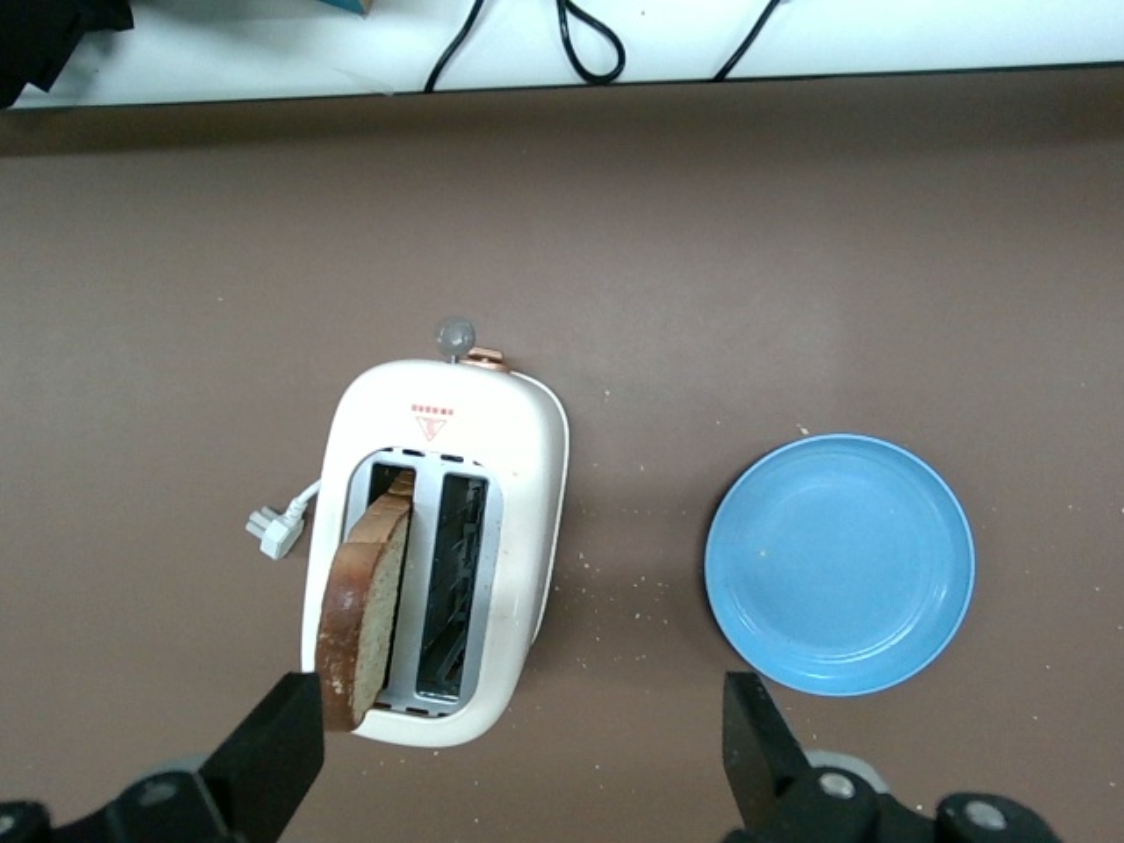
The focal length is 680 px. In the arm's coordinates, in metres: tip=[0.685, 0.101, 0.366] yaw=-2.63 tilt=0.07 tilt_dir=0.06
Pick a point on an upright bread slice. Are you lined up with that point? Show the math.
Upright bread slice: pixel (362, 606)
Spot straight below the gripper: (585, 480)
Gap right in the picture: about -0.092 m
Gap up in the picture: about -0.025 m
Picture right, in the arm's axes = (cos(yaw), sin(yaw)) = (cos(-2.63), sin(-2.63)) = (-0.872, -0.490)
Picture up, in the arm's axes = (-sin(yaw), cos(yaw)) = (0.490, -0.872)
Move = gap right * picture right + gap up * picture up = -0.092 * (-0.872, -0.490) + (-0.025) * (0.490, -0.872) = (0.068, 0.067) m
New position = tip + move = (0.685, 0.101) + (0.068, 0.067) = (0.753, 0.168) m
Length of the move = sqrt(0.068^2 + 0.067^2) = 0.095 m
Lined up (within 0.02 m)? 0.095 >= 0.02, so no
